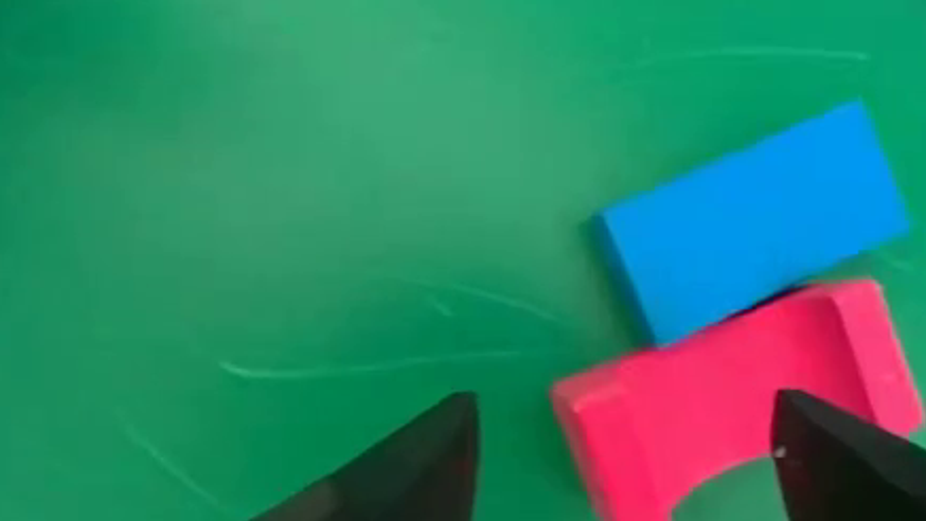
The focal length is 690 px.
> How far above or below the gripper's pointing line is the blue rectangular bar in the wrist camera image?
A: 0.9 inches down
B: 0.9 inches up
B
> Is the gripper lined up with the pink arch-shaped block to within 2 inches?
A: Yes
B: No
A
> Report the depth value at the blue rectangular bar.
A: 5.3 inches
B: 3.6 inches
A
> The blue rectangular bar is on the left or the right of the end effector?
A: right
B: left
A
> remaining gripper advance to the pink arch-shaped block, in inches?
0.8 inches
